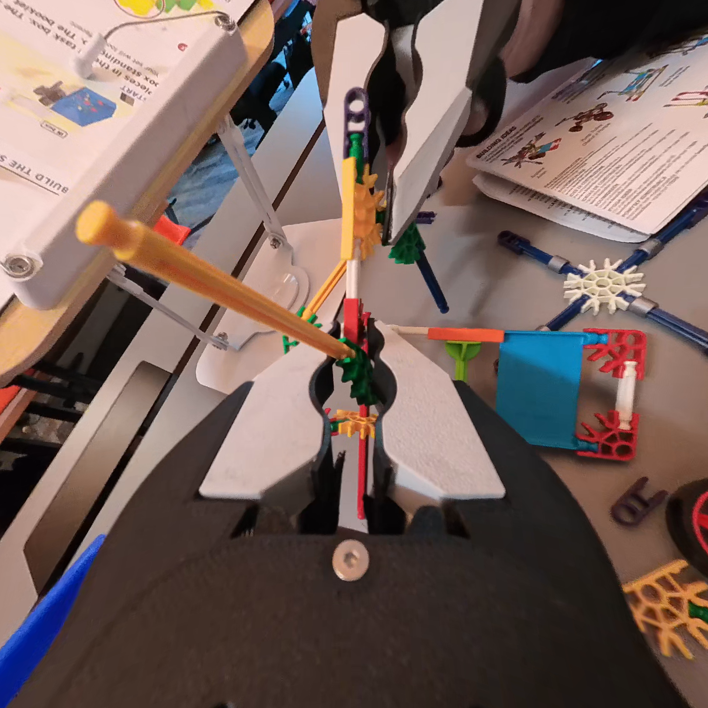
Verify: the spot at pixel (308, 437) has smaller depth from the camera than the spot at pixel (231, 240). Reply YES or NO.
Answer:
YES
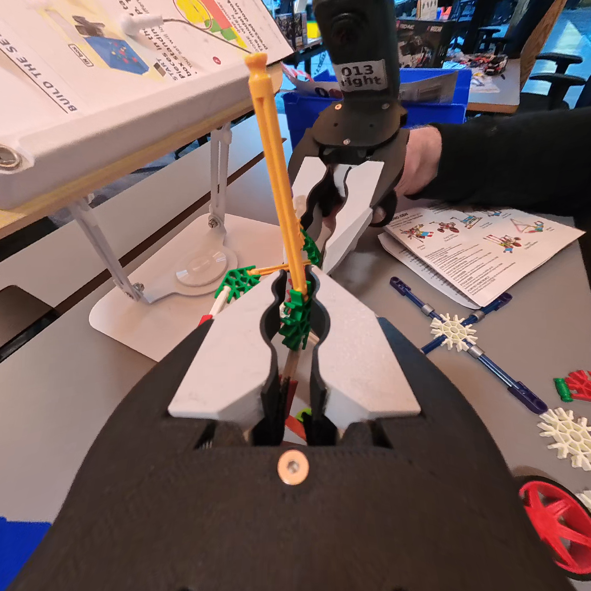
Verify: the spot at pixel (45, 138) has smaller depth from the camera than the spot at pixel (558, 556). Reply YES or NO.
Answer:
YES
